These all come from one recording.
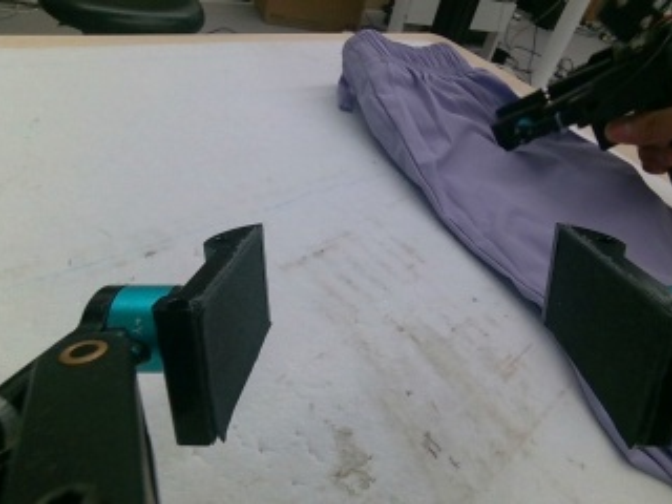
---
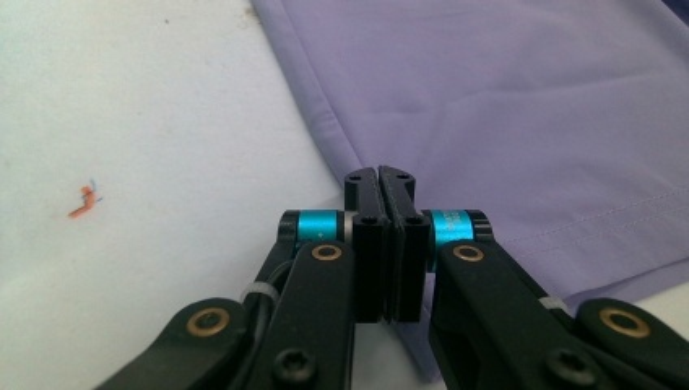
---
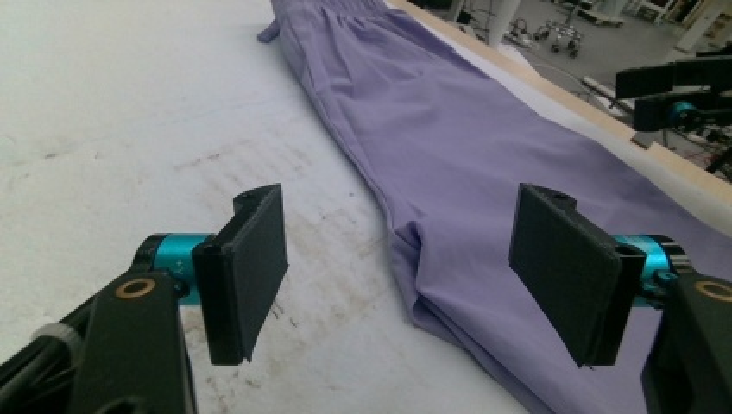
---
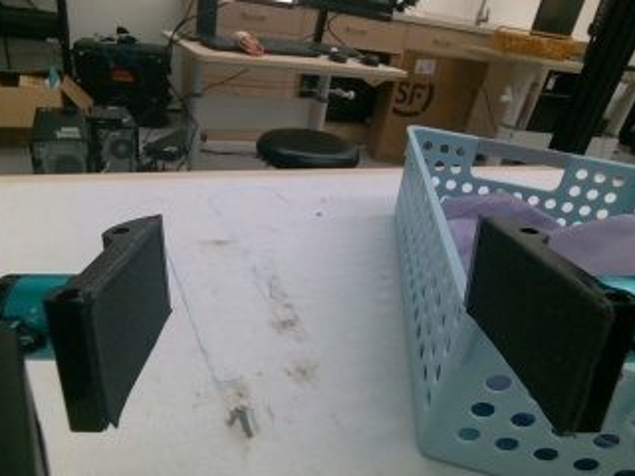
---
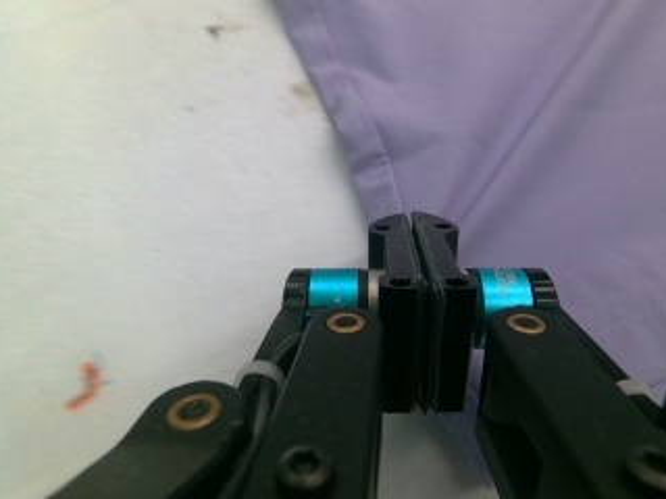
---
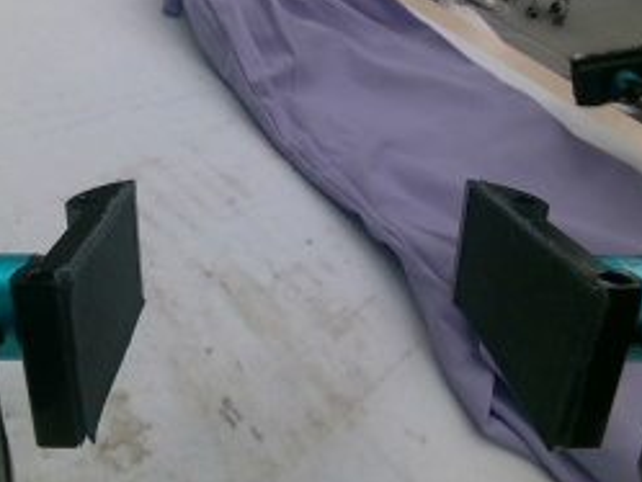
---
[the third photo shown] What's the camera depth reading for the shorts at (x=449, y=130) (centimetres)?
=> 29.8 cm.
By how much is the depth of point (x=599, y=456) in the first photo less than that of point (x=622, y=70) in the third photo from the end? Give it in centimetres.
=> 123.0 cm.
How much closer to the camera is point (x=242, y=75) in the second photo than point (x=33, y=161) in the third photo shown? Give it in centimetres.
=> 3.1 cm.
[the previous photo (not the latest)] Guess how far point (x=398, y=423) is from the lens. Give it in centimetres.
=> 10.5 cm.
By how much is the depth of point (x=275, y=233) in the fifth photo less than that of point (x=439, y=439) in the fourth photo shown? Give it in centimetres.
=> 5.2 cm.
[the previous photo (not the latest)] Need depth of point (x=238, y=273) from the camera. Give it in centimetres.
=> 12.7 cm.
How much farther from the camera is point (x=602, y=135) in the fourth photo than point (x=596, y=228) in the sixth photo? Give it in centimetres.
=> 228.5 cm.
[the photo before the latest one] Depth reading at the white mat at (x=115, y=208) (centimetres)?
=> 14.1 cm.
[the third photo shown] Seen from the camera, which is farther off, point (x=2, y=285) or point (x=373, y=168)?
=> Point (x=373, y=168).
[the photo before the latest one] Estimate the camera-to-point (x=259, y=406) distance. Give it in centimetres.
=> 6.5 cm.
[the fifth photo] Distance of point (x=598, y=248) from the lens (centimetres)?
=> 11.2 cm.
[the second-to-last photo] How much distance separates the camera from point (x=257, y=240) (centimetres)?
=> 13.2 cm.
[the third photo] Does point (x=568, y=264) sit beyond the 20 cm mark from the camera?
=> No.
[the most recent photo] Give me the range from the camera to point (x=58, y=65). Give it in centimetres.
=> 24.9 cm.
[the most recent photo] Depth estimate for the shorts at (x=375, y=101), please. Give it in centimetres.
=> 32.6 cm.
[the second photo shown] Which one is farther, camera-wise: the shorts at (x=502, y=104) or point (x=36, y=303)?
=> The shorts at (x=502, y=104).
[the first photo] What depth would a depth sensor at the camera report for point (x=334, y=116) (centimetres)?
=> 33.4 cm.
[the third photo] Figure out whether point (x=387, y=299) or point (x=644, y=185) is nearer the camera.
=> Point (x=387, y=299).
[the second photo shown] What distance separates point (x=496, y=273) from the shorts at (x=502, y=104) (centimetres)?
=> 10.7 cm.
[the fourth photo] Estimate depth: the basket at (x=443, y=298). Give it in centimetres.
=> 18.9 cm.
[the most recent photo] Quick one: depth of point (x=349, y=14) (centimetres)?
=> 36.0 cm.
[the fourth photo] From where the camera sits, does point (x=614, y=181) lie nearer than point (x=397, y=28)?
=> Yes.
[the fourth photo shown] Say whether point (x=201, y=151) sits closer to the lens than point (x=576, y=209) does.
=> No.
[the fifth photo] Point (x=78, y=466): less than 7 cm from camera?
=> No.
